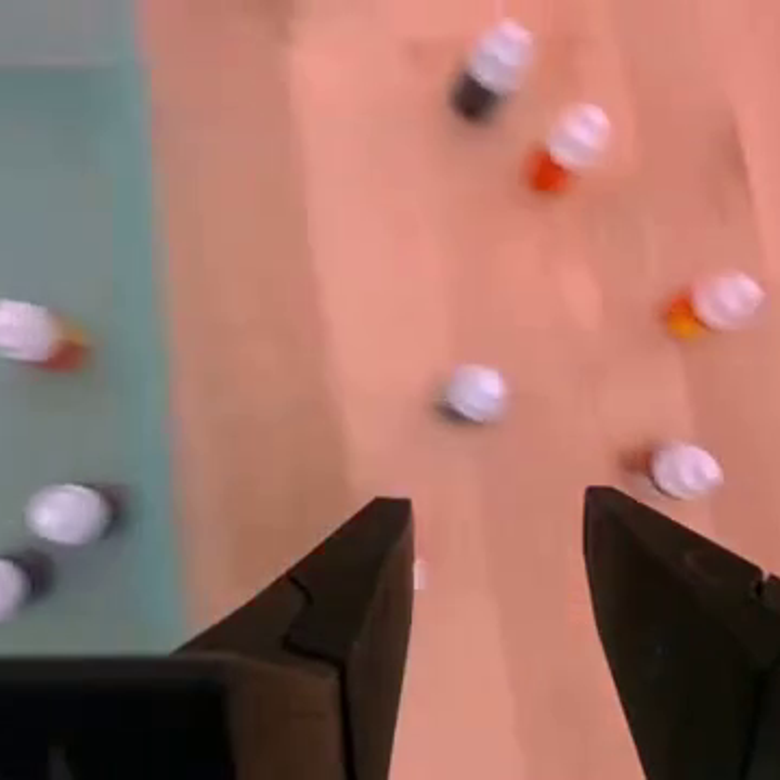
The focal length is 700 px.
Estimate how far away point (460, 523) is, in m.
0.261
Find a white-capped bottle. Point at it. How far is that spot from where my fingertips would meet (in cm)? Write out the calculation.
Where the fingertips would meet: at (500, 514), depth ≈ 10.9 cm
White-capped bottle: at (473, 393), depth ≈ 22.6 cm
Forward = object depth − fingertip depth = 22.6 − 10.9 = 11.7 cm
Right of the fingertips ≈ 0.3 cm
Down from the fingertips ≈ -1.9 cm
Total distance = √(forward² + right² + down²) = √(11.7² + 0.3² + (-1.9)²) = 11.9 cm
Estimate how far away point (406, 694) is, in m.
0.251
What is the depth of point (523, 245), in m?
0.277
